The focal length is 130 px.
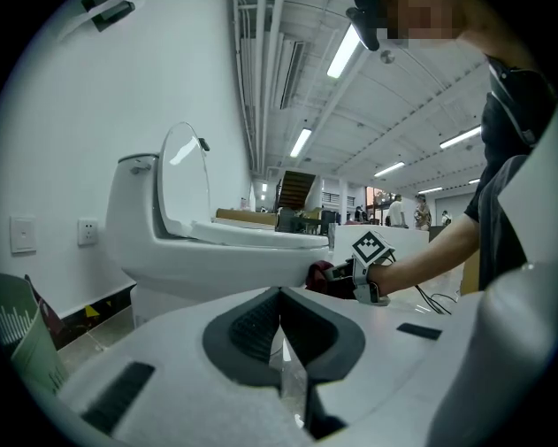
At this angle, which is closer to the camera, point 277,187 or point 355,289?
point 355,289

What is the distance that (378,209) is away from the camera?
14.682ft

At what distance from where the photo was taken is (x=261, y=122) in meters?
2.33

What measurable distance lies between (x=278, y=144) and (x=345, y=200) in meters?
2.90

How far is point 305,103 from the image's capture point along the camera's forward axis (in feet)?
6.70

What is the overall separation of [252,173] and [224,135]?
362.3 cm

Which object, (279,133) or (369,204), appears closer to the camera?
(279,133)

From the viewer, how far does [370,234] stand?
25.8cm

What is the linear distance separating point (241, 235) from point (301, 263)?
0.520 ft

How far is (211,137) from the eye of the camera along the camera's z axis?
121.0cm

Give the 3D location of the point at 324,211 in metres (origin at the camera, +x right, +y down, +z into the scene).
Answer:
(1.643, -0.451, 4.718)

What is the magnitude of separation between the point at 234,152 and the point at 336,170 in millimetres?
3879

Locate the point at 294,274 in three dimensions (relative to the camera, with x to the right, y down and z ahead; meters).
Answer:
(0.040, 0.128, 0.320)

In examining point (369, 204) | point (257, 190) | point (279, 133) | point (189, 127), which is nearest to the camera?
point (189, 127)

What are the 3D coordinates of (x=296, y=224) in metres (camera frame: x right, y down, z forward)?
(0.605, 0.030, 4.540)

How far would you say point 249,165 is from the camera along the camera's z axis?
4.28m

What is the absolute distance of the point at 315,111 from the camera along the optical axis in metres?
2.26

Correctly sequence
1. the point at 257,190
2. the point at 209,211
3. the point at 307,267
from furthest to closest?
the point at 257,190
the point at 209,211
the point at 307,267

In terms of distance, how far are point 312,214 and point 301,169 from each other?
1746mm

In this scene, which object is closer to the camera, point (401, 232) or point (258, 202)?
point (401, 232)

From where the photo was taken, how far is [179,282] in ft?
0.87

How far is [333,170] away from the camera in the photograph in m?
4.65

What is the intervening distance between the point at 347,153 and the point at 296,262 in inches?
174.63
